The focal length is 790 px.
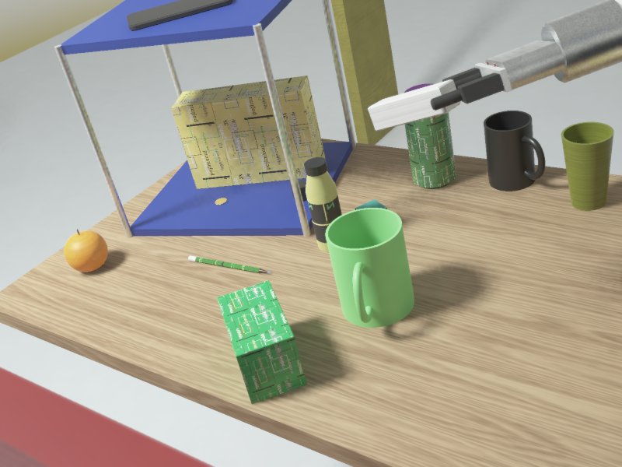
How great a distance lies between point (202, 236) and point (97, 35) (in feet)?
1.08

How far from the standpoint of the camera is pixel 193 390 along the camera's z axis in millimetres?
931

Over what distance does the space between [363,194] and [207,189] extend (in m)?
0.27

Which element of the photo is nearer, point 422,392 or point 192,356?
point 422,392

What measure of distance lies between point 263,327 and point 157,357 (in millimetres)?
184

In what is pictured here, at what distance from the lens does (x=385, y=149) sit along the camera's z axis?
4.404ft

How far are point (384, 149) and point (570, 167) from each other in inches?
14.69

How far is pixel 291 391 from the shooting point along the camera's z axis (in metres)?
0.89

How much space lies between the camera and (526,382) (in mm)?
826

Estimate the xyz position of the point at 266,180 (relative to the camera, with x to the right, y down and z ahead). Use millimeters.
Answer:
(-73, -86, 1299)

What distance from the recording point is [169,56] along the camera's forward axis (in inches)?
54.08

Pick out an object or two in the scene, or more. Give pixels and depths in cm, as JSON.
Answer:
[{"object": "block", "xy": [410, 106], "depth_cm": 76.6}, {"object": "pencil", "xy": [227, 265], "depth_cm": 112.4}, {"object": "mug", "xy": [371, 267], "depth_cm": 90.4}, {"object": "box", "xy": [262, 342], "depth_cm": 85.5}]

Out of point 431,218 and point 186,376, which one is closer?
point 186,376

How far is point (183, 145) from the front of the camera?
4.221ft

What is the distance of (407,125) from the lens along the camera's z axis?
3.803 ft

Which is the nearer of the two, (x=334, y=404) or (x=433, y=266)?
(x=334, y=404)

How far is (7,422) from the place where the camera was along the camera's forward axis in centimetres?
22.8

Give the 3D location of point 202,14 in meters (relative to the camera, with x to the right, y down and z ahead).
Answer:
(-0.149, -0.301, 1.090)
